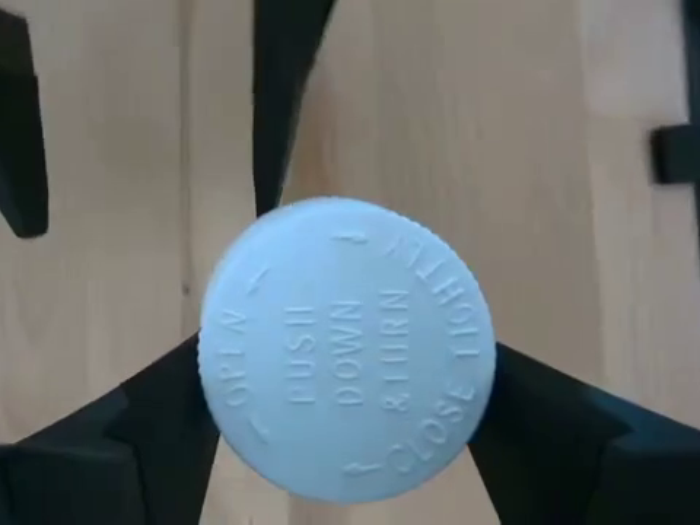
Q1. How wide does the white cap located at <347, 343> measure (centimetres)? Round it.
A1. About 5 centimetres

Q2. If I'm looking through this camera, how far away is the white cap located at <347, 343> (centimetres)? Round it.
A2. About 8 centimetres

